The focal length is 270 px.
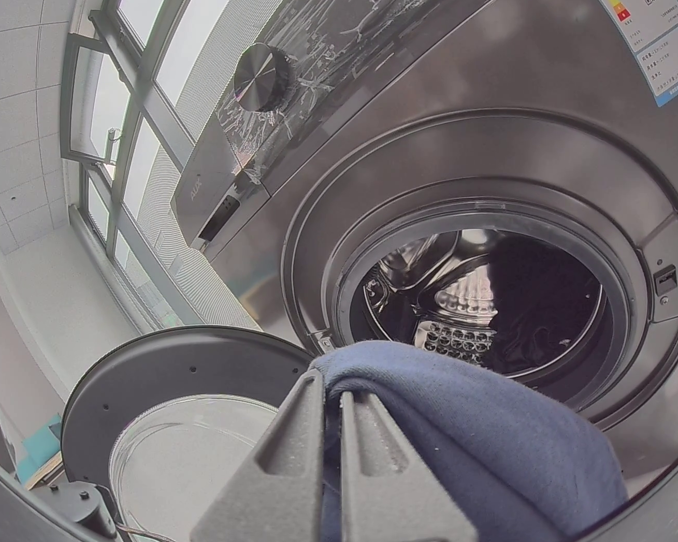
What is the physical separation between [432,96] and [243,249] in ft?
0.912

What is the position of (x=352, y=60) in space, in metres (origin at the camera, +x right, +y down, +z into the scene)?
(0.011, -0.145, 0.151)

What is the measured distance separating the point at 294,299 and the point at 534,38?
1.157 ft

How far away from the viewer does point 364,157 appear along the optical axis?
201 mm

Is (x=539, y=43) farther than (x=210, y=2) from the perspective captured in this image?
No

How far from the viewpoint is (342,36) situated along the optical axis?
0.142 meters

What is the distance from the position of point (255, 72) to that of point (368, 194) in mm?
143

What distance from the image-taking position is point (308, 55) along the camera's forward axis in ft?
0.527

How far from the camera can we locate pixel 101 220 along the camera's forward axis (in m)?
2.662

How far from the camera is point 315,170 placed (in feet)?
0.732

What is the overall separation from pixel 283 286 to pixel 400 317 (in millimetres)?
311

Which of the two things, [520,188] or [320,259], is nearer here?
[520,188]

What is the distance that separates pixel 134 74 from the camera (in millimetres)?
1106

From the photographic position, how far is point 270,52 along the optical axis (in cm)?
16.3

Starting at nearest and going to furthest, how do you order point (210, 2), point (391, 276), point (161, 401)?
point (161, 401)
point (391, 276)
point (210, 2)

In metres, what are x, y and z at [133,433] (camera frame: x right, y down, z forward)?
(-0.249, 0.213, 0.259)

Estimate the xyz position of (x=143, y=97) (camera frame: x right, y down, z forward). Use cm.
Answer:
(-115.8, -98.4, 113.2)

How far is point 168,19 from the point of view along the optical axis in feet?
2.917

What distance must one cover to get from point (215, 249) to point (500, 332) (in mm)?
492

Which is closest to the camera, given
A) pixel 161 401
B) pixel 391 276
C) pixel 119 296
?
pixel 161 401

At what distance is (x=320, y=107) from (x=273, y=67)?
0.171 feet

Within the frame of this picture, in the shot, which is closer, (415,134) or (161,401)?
(415,134)

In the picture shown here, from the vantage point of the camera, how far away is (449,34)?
0.121 metres
